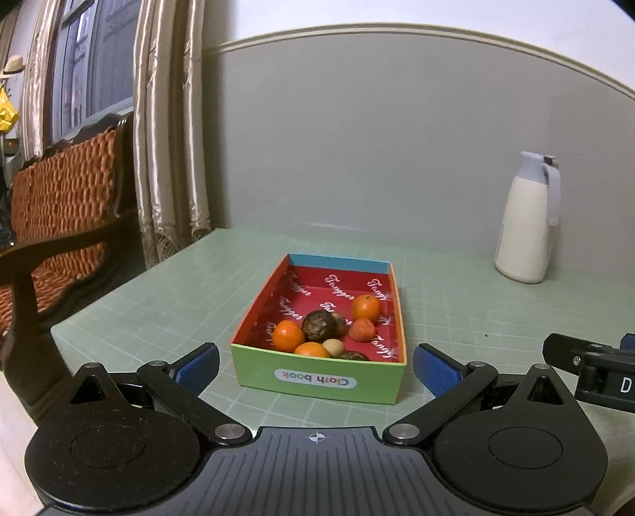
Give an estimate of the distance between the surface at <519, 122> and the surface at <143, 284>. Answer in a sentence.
The segment joining the surface at <519, 122> and the surface at <143, 284> has a length of 34.4 in.
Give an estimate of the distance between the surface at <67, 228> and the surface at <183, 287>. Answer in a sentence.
The segment joining the surface at <67, 228> and the surface at <183, 287> has a length of 32.8 in.
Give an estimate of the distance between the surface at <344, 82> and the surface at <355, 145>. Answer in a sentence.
The segment joining the surface at <344, 82> and the surface at <355, 145> has a length of 6.5 in.
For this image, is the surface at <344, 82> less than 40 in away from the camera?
yep
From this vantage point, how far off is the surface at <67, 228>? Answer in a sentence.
Seen from the camera, the surface at <67, 228> lies at a depth of 32.9 in.
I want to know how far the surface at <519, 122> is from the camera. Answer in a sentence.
In camera coordinates, the surface at <519, 122> has a depth of 19.6 in.
